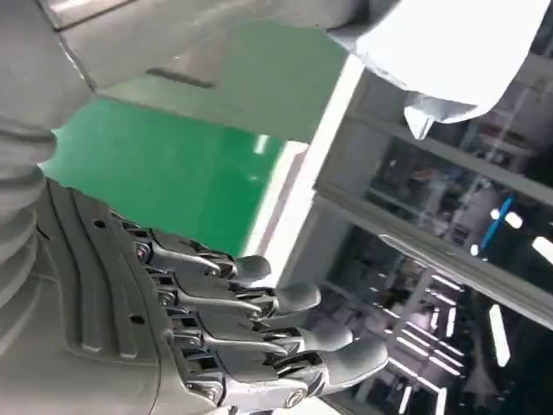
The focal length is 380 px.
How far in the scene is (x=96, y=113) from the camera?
1.337ft

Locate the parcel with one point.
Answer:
(443, 52)

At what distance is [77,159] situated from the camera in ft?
1.35

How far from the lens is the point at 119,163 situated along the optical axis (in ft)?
1.50

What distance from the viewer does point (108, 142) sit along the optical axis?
1.424 feet
